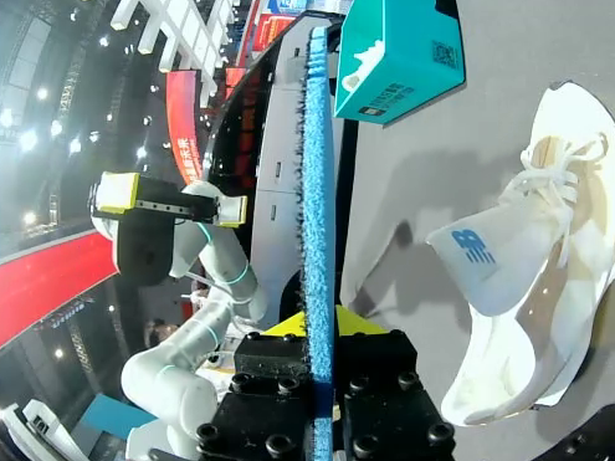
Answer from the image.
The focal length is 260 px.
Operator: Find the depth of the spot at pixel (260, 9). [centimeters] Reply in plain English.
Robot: Relative to the camera, the spot at pixel (260, 9) sits at a depth of 498.3 cm.
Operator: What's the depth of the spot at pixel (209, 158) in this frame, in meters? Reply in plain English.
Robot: The spot at pixel (209, 158) has a depth from the camera of 2.540 m.
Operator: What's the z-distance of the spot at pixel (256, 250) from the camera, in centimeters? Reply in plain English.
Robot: The distance from the camera to the spot at pixel (256, 250) is 269.4 cm.
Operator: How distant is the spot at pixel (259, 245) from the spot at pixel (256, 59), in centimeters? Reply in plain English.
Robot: The distance from the spot at pixel (256, 59) to the spot at pixel (259, 245) is 201.6 cm.
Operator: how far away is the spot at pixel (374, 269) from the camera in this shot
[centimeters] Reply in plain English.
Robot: The camera is separated from the spot at pixel (374, 269) by 67.6 cm.
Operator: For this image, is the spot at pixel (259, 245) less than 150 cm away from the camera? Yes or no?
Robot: no
